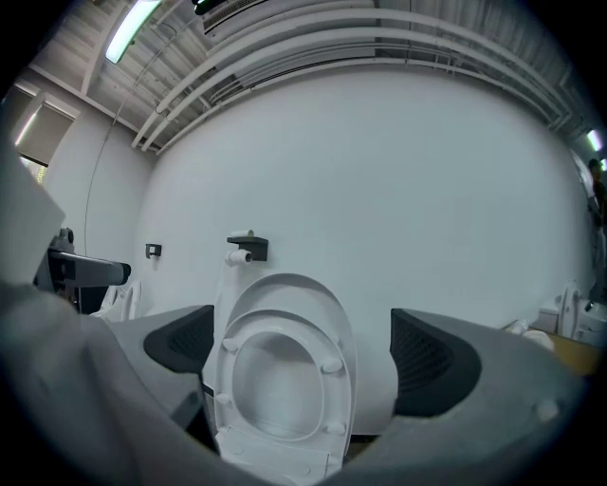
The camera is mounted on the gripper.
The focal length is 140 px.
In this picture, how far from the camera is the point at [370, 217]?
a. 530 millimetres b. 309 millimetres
a
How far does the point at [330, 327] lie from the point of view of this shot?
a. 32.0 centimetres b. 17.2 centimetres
a
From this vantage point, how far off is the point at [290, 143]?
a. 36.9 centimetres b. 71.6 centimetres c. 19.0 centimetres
b
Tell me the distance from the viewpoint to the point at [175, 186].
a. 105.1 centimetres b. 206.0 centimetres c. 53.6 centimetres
a
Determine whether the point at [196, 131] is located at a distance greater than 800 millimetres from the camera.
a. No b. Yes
b
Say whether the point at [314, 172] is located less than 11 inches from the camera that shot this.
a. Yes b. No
b
